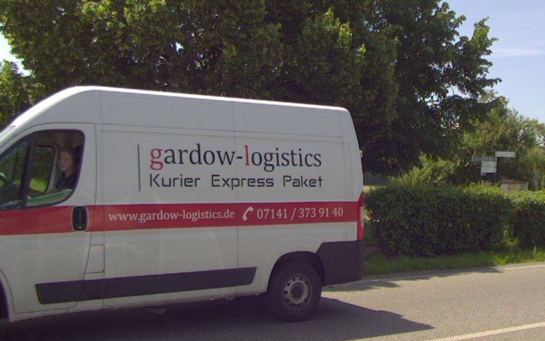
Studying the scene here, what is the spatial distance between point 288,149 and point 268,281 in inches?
57.4

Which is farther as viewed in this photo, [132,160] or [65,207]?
[132,160]

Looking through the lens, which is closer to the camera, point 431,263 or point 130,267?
point 130,267

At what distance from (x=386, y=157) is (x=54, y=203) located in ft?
13.1

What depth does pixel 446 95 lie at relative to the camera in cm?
2392

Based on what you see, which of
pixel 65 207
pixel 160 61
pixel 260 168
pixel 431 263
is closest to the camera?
pixel 65 207

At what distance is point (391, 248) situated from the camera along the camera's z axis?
7143 mm

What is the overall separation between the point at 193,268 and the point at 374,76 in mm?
9919

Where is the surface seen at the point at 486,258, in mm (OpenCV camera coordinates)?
(4822, 1896, 12552)

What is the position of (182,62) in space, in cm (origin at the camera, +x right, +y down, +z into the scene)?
(-198, -227, 1246)

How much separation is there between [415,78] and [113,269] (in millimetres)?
17819

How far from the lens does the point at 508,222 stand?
49.1ft

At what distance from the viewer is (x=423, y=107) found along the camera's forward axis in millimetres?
24878

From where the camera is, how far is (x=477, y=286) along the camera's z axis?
8.69 metres

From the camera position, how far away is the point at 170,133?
19.1ft

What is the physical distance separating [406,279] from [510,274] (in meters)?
2.37

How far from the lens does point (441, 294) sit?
8104 mm

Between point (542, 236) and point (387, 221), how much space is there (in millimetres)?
10241

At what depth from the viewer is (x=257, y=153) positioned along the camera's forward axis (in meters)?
6.26

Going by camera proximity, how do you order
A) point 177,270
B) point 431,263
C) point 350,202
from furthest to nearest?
point 431,263
point 350,202
point 177,270

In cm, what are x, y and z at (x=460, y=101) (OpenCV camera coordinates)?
(796, -280, 2386)

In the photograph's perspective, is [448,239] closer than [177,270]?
No

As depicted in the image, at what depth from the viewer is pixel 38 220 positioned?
514cm
